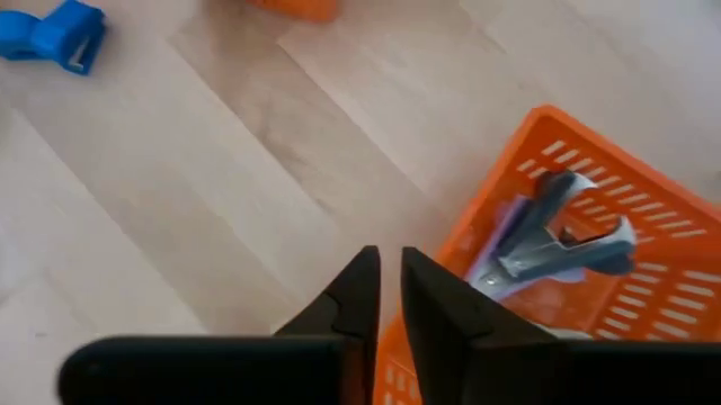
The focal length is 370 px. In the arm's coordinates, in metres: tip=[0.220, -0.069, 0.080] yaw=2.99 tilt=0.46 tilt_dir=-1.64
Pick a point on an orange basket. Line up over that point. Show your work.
Orange basket: at (655, 304)
Spot straight below the gripper: (385, 252)
Error right in the picture ≈ 0.130 m
Error up in the picture ≈ -0.025 m
Picture right, in the arm's axes = (cos(yaw), sin(yaw)) = (cos(2.99), sin(2.99)) = (-0.989, 0.151)
Picture up, in the arm's axes = (-sin(yaw), cos(yaw)) = (-0.151, -0.989)
Move = error right × picture right + error up × picture up = 0.130 × (-0.989, 0.151) + (-0.025) × (-0.151, -0.989) = (-0.125, 0.044) m
Target = tip + move = (0.220, -0.069) + (-0.125, 0.044) = (0.095, -0.025) m
Distance to move = √((-0.125)² + 0.044²) = 0.133 m
Lined up to begin with (within 0.02 m)? 0.133 ≥ 0.02, so no
